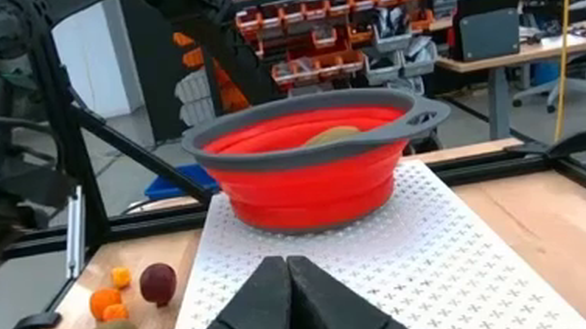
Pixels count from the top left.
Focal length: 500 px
farther item, the dark red fruit vs the red bowl: the dark red fruit
the dark red fruit aperture needed: 4.5 centimeters
the white perforated rack depth (from camera): 33.4 centimeters
